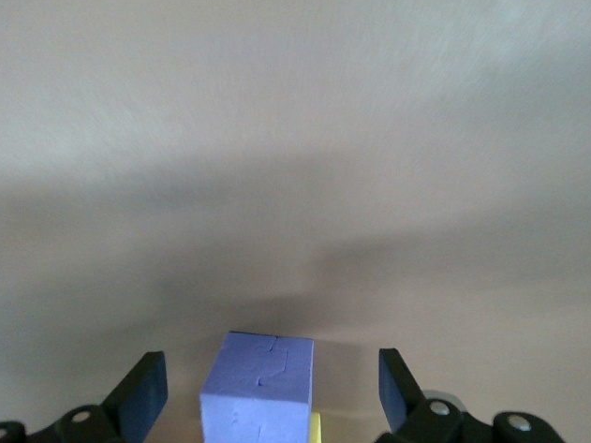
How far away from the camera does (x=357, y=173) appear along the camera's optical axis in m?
0.22

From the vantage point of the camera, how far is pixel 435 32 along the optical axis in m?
0.19

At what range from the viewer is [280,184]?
22.4cm

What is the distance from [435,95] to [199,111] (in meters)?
0.14

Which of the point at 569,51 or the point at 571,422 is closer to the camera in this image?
the point at 569,51

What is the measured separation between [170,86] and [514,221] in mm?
219

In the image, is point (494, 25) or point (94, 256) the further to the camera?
point (94, 256)

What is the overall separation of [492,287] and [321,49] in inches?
6.97

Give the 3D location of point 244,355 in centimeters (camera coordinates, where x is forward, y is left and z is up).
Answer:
(23.1, 3.2, -8.5)

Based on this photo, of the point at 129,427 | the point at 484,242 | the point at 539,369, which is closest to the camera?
the point at 129,427

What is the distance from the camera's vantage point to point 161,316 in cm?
26.5

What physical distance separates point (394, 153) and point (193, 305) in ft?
0.56

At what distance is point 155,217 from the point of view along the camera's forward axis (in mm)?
242

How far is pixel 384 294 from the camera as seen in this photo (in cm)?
23.8

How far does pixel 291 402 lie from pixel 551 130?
202 mm

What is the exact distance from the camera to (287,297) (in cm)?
24.8

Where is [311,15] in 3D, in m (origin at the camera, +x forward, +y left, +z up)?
(0.193, -0.009, 0.111)

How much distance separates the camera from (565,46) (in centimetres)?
18.3

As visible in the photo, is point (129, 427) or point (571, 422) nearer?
point (129, 427)

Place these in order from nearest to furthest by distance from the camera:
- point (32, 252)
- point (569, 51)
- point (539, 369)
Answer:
point (569, 51), point (539, 369), point (32, 252)

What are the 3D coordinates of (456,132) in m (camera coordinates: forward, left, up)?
(0.202, -0.090, 0.050)

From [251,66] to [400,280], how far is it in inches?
6.27

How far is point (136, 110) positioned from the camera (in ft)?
0.73
